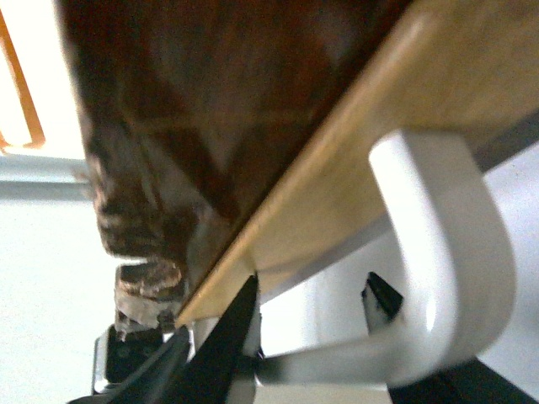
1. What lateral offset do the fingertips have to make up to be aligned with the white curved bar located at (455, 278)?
0.022 metres right.
